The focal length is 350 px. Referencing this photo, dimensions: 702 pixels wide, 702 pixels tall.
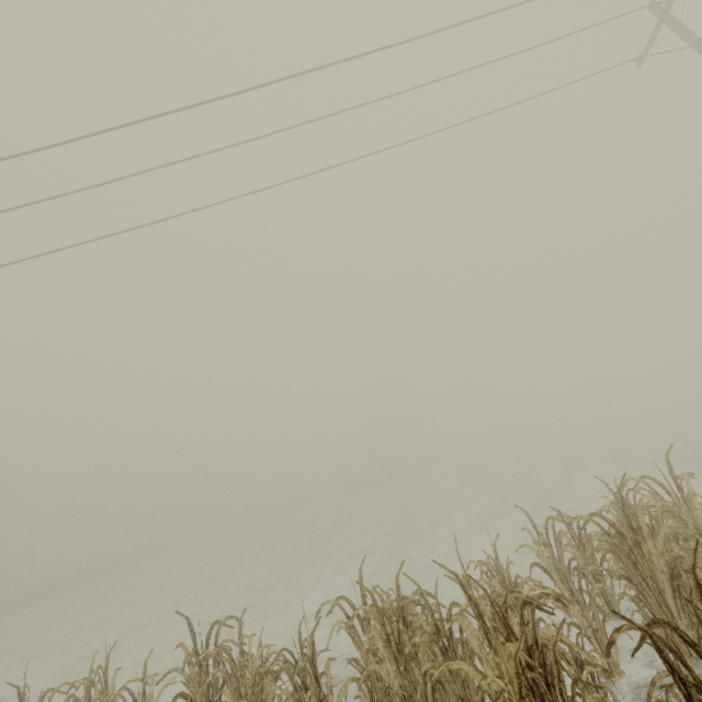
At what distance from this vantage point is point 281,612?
11023 millimetres

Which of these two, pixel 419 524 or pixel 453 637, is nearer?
pixel 453 637

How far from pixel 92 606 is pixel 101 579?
21806 mm

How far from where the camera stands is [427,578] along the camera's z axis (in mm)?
9727

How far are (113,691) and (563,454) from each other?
27855mm

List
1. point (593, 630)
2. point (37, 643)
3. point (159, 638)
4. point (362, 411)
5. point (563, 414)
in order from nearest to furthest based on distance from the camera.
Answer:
1. point (593, 630)
2. point (159, 638)
3. point (37, 643)
4. point (563, 414)
5. point (362, 411)

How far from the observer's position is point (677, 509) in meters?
4.93

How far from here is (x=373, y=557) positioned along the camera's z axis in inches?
555

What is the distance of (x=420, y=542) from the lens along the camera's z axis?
13992 mm

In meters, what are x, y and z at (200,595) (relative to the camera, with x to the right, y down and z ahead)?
(-7.73, 12.50, 17.98)

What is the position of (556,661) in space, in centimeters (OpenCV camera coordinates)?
(108, 164, 185)

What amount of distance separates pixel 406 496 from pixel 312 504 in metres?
32.6

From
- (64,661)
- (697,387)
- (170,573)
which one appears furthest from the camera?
(697,387)

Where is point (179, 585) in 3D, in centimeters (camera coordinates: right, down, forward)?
(-1126, 1537, 2303)

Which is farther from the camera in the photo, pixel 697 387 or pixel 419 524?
pixel 697 387

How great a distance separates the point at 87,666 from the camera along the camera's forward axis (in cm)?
1213

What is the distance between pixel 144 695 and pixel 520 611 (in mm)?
5826

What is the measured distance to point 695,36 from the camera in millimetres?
9234

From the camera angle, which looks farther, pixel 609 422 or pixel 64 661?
pixel 609 422
